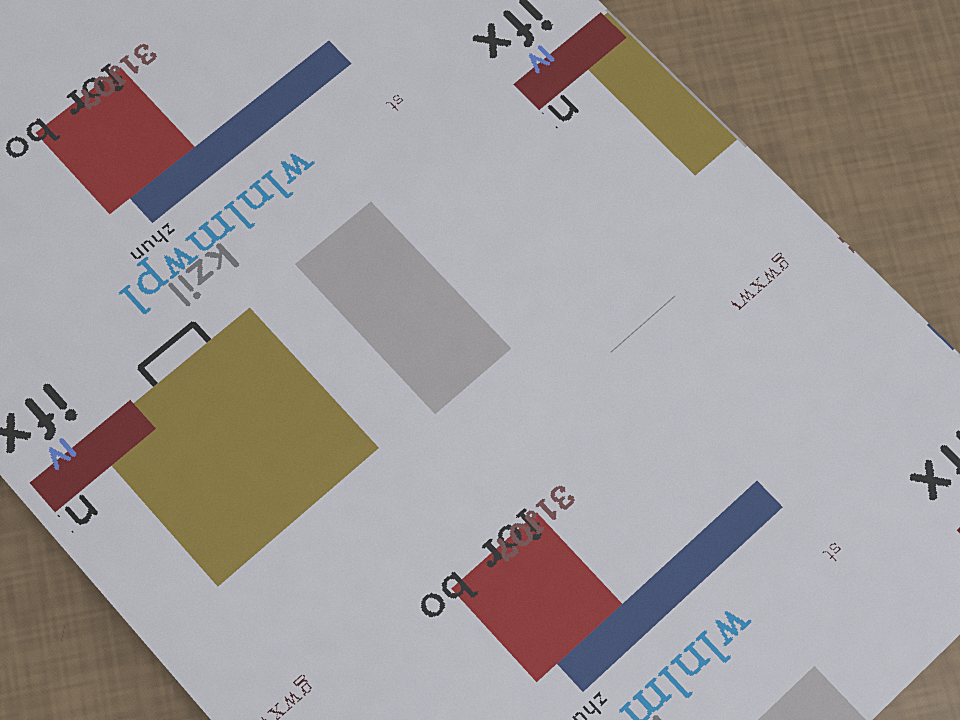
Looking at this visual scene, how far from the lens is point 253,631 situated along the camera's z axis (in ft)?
1.32

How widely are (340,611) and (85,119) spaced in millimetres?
125

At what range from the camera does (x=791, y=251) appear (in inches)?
16.88

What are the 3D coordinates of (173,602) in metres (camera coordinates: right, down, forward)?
(-0.063, 0.050, 0.403)

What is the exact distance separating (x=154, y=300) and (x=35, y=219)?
0.03 metres

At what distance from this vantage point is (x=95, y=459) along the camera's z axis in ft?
1.35

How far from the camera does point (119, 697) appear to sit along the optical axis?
410mm

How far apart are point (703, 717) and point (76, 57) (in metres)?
0.20

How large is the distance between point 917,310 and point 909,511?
0.05m

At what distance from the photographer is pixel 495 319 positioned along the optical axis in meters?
0.42

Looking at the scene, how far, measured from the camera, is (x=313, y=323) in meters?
0.42

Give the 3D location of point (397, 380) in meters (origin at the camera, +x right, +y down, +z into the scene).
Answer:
(-0.018, 0.004, 0.418)

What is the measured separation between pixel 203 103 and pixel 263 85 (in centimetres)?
1.4

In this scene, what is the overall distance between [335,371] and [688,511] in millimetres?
81

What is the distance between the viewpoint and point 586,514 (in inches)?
16.14

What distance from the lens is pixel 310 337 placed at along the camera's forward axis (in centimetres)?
42.0

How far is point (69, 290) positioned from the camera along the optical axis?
0.42 metres

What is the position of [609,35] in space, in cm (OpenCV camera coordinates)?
(2.9, -7.4, 44.4)
